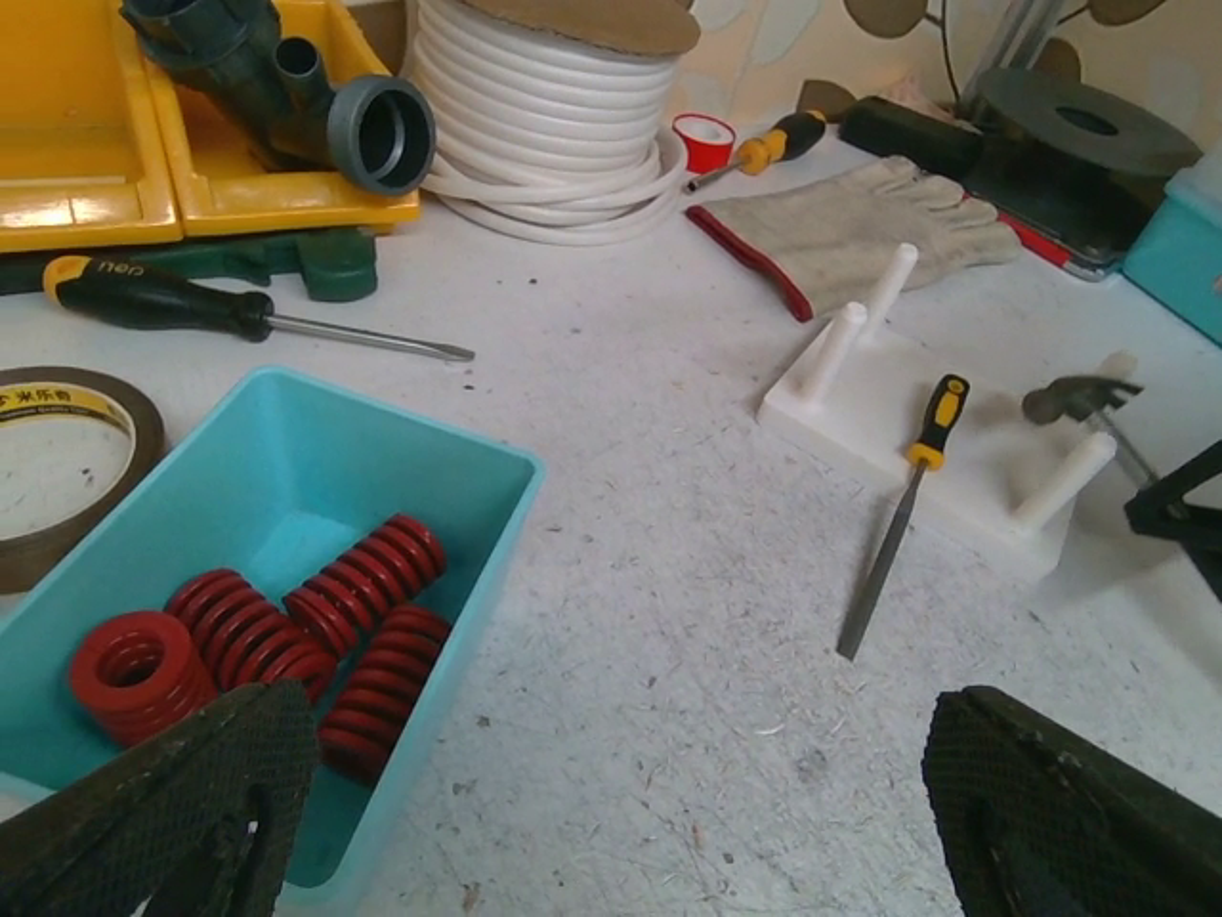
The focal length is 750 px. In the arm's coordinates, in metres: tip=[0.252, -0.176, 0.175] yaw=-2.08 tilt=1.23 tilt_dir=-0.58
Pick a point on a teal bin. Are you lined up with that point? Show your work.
Teal bin: at (298, 467)
Going straight down, the gripper lands: below the image
Gap right in the image ≈ -0.104 m
Gap up in the image ≈ 0.157 m
Image right, in the arm's axes = (cos(yaw), sin(yaw)) = (cos(-2.08), sin(-2.08)) = (-0.487, -0.873)
Image up, in the arm's axes = (-sin(yaw), cos(yaw)) = (0.873, -0.487)
Move = gap right × image right + gap up × image up = -0.104 × (-0.487, -0.873) + 0.157 × (0.873, -0.487) = (0.188, 0.014) m
Target = tip + move = (0.252, -0.176) + (0.188, 0.014) = (0.440, -0.162) m
Length of the move = √(0.188² + 0.014²) = 0.189 m
Lined up (within 0.02 m)? 0.189 ≥ 0.02, so no
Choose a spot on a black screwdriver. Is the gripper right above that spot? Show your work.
Black screwdriver: at (125, 295)
Going straight down, the gripper lands: below the image
Gap right in the image ≈ -0.209 m
Gap up in the image ≈ 0.249 m
Image right, in the arm's axes = (cos(yaw), sin(yaw)) = (cos(-2.08), sin(-2.08)) = (-0.487, -0.873)
Image up, in the arm's axes = (-sin(yaw), cos(yaw)) = (0.873, -0.487)
Move = gap right × image right + gap up × image up = -0.209 × (-0.487, -0.873) + 0.249 × (0.873, -0.487) = (0.319, 0.061) m
Target = tip + move = (0.252, -0.176) + (0.319, 0.061) = (0.571, -0.115) m
Length of the move = √(0.319² + 0.061²) = 0.325 m
Lined up (within 0.02 m)? 0.325 ≥ 0.02, so no
